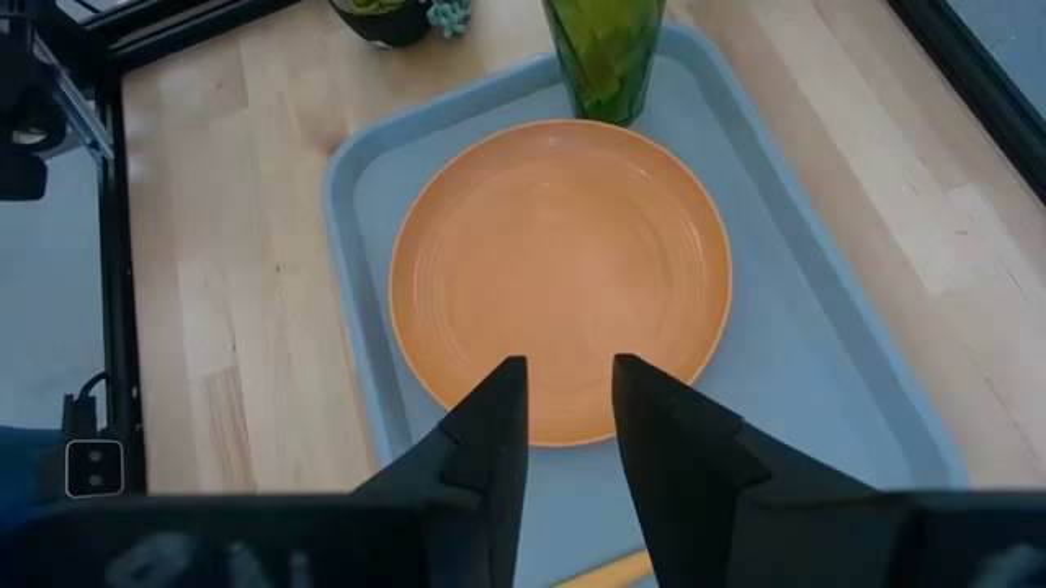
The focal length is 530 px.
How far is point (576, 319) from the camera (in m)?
0.396
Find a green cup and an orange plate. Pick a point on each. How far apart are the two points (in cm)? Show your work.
Green cup: pixel (605, 30), depth ≈ 33.5 cm
Orange plate: pixel (561, 258), depth ≈ 41.3 cm
Difference across the image ≈ 14.2 cm
Depth difference = 41.3 − 33.5 = 7.8 cm
Distance = √(difference across the image² + depth difference²) = √(14.2² + 7.8²) = 16.2 cm
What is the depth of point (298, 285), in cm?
46.0
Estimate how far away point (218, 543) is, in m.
0.034
